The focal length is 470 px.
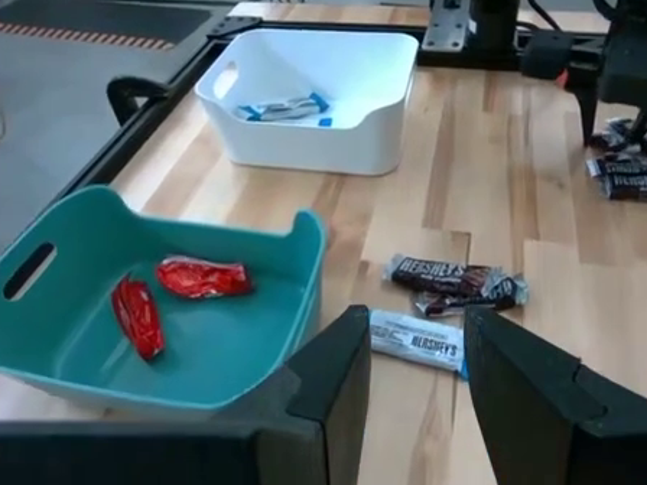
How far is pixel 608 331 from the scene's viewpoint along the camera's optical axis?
12.14 inches

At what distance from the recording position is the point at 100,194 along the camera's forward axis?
36.2 cm

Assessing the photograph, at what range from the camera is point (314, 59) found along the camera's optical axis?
51.4 cm

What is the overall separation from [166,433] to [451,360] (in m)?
0.29

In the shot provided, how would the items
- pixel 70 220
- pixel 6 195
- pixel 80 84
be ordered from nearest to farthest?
pixel 70 220, pixel 6 195, pixel 80 84

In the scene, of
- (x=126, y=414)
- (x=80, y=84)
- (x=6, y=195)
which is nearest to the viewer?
(x=126, y=414)

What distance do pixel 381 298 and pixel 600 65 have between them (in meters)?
0.27

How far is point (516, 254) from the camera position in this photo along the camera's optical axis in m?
0.36

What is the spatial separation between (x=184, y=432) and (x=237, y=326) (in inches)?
12.77

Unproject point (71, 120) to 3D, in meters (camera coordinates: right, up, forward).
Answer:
(-1.148, 0.561, 2.276)

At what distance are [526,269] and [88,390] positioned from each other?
11.91 inches

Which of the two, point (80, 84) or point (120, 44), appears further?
point (120, 44)

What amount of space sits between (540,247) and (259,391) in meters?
0.35

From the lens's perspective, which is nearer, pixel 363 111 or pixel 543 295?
pixel 543 295

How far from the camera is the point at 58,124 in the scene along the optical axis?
7.413ft

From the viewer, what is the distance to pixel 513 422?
7.4cm

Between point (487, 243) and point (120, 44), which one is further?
point (120, 44)

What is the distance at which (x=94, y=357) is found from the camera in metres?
0.35

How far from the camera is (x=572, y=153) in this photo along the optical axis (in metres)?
0.44

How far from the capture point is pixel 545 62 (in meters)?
0.39

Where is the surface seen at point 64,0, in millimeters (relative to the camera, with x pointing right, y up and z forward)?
(-1715, 1615, 3303)

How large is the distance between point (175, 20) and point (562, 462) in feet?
10.79

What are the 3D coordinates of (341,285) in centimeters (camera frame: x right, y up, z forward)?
(1.5, -3.4, 37.0)
